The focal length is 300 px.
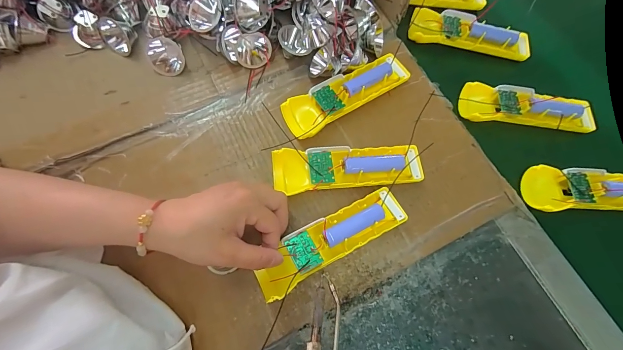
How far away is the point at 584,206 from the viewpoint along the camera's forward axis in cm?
31.0

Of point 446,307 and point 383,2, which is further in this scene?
point 383,2

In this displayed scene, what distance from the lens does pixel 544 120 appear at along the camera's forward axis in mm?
341

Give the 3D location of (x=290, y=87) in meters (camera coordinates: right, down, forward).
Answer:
(-0.026, -0.108, 0.370)

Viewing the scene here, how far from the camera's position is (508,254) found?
1.012ft

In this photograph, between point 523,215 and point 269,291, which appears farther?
point 523,215

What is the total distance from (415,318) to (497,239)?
0.395 ft

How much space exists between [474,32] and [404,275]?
313 millimetres

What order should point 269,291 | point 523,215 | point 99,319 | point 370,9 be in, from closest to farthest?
point 99,319 < point 269,291 < point 523,215 < point 370,9

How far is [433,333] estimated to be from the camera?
11.34 inches

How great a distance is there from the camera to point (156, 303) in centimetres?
27.5

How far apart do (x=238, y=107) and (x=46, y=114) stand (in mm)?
205

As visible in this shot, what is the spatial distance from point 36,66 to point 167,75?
0.15m

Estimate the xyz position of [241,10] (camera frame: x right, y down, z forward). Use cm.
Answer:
(-7.8, -18.3, 33.3)

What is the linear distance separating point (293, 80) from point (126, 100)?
19.5 centimetres

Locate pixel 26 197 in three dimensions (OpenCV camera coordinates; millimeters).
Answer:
(-215, 17, 226)

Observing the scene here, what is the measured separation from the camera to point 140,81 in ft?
1.16

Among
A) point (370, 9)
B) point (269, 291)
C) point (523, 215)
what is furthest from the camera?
point (370, 9)

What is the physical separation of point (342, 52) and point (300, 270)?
26.5 centimetres

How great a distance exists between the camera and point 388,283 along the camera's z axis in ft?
0.99

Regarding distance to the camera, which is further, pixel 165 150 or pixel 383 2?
pixel 383 2

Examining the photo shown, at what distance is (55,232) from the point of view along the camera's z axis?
226mm

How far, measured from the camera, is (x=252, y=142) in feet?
1.14
